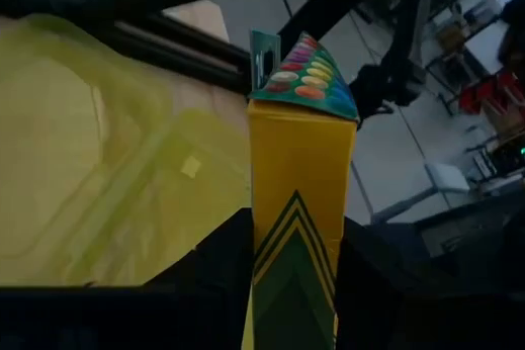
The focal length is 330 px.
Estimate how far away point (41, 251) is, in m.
0.210
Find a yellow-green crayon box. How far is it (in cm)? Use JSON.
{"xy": [301, 188], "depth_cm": 7.4}
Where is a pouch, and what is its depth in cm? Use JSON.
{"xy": [57, 159], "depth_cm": 24.6}
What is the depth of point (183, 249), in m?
0.279
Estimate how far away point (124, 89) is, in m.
0.322
